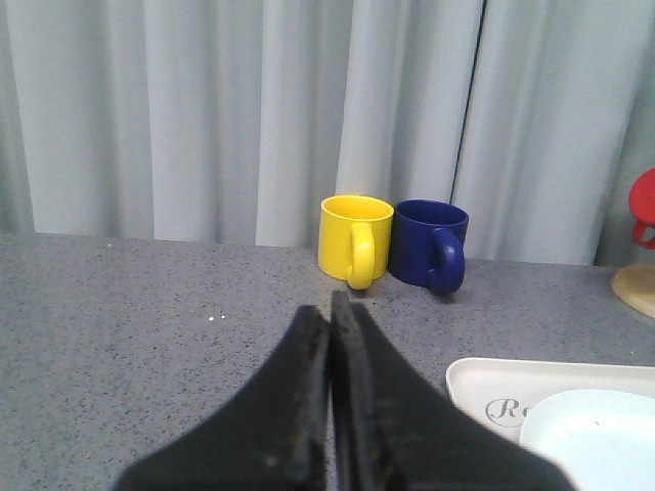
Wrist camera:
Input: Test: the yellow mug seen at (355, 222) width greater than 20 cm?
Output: No
